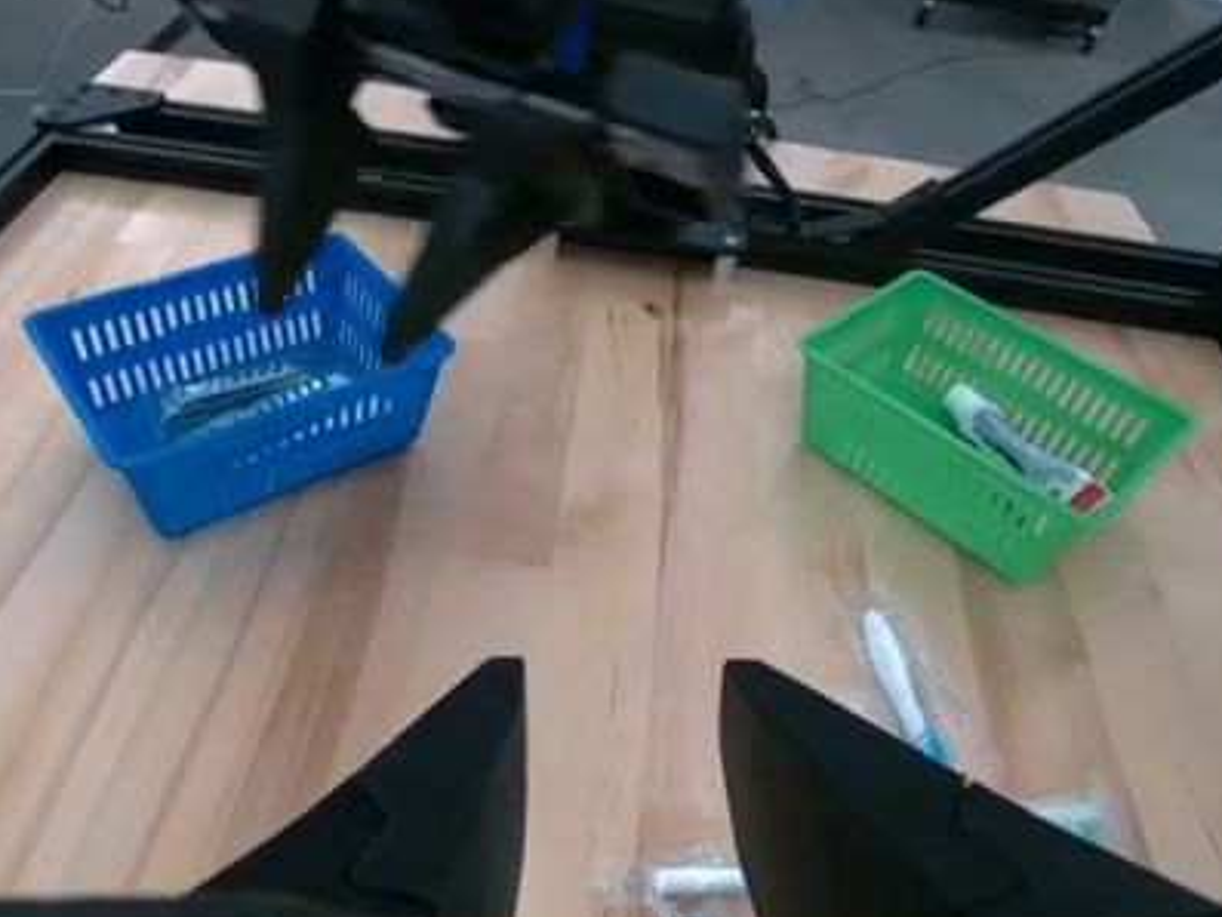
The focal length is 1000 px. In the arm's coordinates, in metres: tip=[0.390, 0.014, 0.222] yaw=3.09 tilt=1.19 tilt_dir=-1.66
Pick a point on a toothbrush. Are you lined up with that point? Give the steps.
Toothbrush: at (881, 641)
Spot straight below the gripper: below the image
Error right in the image ≈ 0.151 m
Error up in the image ≈ 0.207 m
Image right, in the arm's axes = (cos(yaw), sin(yaw)) = (cos(3.09), sin(3.09)) = (-0.999, 0.052)
Image up, in the arm's axes = (-sin(yaw), cos(yaw)) = (-0.052, -0.999)
Move = error right × image right + error up × image up = 0.151 × (-0.999, 0.052) + 0.207 × (-0.052, -0.999) = (-0.162, -0.199) m
Goal = tip + move = (0.390, 0.014) + (-0.162, -0.199) = (0.228, -0.185) m
Distance to move = √((-0.162)² + (-0.199)²) = 0.257 m
Lined up (within 0.02 m)? 0.257 ≥ 0.02, so no
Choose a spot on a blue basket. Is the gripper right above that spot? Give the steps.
Blue basket: at (155, 333)
Spot straight below the gripper: below the image
Error right in the image ≈ -0.171 m
Error up in the image ≈ 0.334 m
Image right, in the arm's axes = (cos(yaw), sin(yaw)) = (cos(3.09), sin(3.09)) = (-0.999, 0.052)
Image up, in the arm's axes = (-sin(yaw), cos(yaw)) = (-0.052, -0.999)
Move = error right × image right + error up × image up = -0.171 × (-0.999, 0.052) + 0.334 × (-0.052, -0.999) = (0.153, -0.343) m
Goal = tip + move = (0.390, 0.014) + (0.153, -0.343) = (0.543, -0.329) m
Distance to move = √(0.153² + (-0.343)²) = 0.376 m
Lined up (within 0.02 m)? 0.376 ≥ 0.02, so no
